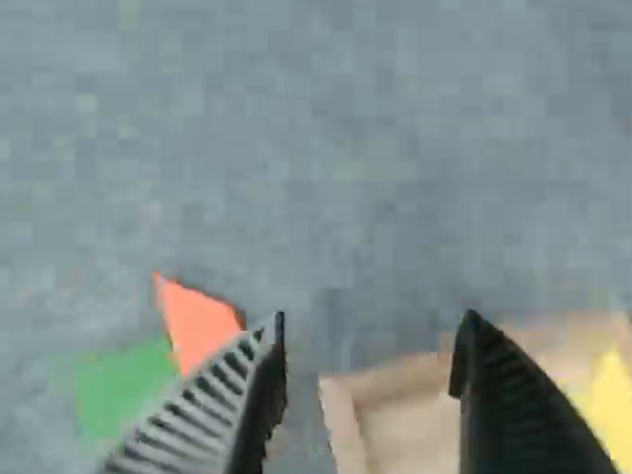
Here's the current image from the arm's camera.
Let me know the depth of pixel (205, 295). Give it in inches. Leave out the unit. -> 9.5
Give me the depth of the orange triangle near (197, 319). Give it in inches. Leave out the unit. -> 8.9
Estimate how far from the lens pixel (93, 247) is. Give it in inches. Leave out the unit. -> 10.0
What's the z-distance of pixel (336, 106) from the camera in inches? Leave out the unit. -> 10.8
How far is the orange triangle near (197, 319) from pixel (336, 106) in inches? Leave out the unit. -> 4.5
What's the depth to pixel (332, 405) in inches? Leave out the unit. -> 8.5
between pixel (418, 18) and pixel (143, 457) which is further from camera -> pixel (418, 18)
